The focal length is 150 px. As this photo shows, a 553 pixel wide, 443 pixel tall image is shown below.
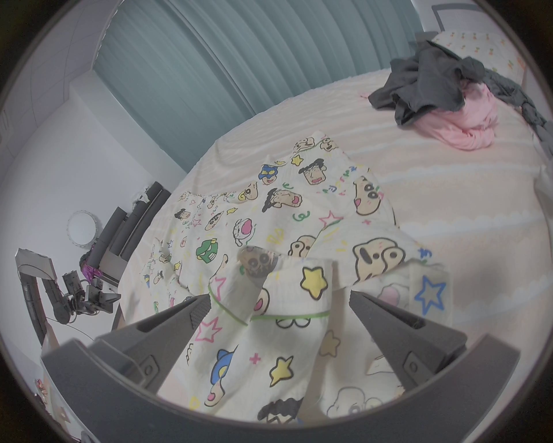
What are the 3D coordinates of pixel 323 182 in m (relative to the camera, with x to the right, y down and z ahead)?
(0.065, -0.053, 0.194)

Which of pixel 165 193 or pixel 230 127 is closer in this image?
pixel 230 127

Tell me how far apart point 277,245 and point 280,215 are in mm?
40

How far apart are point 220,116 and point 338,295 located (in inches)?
74.53

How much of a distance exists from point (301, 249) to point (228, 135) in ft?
4.101

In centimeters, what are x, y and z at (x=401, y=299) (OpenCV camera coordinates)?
(9.2, 5.8, 8.2)

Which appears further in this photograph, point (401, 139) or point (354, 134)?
point (354, 134)

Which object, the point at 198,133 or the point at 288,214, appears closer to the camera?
the point at 288,214

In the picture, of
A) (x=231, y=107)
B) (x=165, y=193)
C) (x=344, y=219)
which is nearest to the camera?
(x=344, y=219)

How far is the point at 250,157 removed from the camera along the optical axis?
424 mm

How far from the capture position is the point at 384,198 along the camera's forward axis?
0.133 metres

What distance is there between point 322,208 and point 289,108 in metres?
0.756

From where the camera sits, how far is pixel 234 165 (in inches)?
17.98

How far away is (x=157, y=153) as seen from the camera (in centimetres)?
177.6

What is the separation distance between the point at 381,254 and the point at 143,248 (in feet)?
2.764

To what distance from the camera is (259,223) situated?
0.667ft

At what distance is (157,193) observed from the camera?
182.4cm

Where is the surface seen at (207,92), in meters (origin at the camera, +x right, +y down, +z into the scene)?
(-0.704, -1.327, 1.155)

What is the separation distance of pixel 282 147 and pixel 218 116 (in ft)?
5.159

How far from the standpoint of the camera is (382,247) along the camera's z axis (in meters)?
0.098

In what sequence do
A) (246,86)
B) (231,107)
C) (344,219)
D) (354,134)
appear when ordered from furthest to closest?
(231,107) → (246,86) → (354,134) → (344,219)

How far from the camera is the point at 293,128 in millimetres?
411

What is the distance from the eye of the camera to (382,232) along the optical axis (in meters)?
0.106
